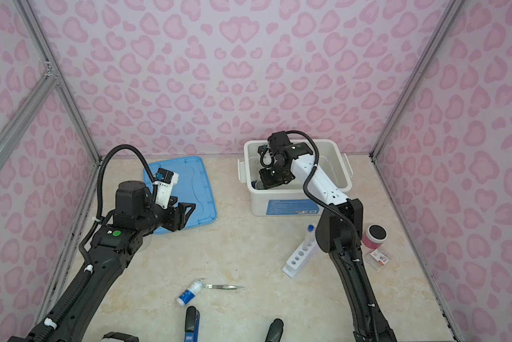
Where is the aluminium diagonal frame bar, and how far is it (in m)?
(48, 81), 0.895 m
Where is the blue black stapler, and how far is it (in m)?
(192, 314), 0.785 m
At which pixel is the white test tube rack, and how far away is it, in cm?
(293, 264), 87.7 cm
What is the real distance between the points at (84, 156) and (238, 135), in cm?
63.6
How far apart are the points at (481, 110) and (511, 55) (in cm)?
14.1
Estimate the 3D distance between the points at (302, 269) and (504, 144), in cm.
60.5
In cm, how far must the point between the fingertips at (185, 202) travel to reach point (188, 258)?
23.5
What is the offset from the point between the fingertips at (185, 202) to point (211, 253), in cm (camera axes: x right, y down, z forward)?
6.6, 17.7, 15.5
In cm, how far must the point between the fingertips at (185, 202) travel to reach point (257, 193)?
24.6
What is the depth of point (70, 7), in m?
0.830
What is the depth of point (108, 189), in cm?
113.1
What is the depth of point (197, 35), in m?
0.896
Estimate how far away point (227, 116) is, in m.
1.118
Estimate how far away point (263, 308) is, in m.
0.844
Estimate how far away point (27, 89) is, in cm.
84.6
